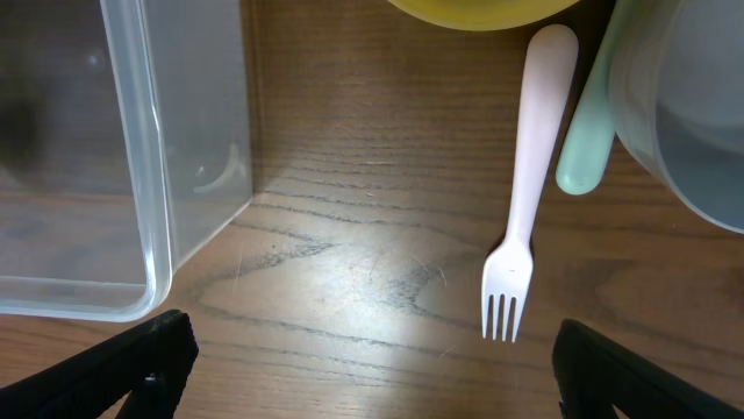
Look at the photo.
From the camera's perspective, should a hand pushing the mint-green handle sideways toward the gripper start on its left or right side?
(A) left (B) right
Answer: (B) right
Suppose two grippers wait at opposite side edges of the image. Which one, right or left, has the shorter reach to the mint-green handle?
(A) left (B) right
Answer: (B) right
